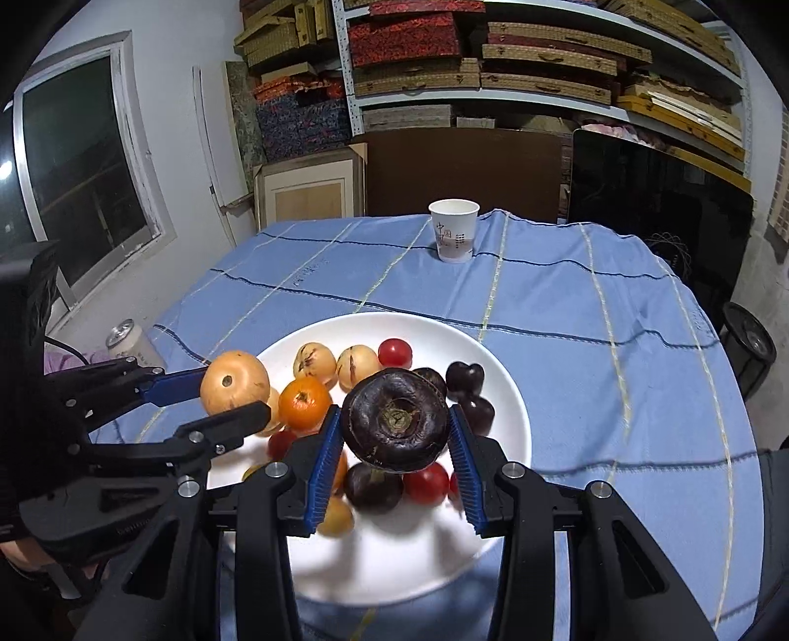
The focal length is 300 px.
Measured across, the paper cup @ (453,217) comes to 5.9 cm.
Straight-line distance, the paper cup @ (453,217) to the dark purple fruit @ (374,490): 35.0 cm.
Between the paper cup @ (453,217) and the plate @ (407,552), the one lying at greater depth is the paper cup.
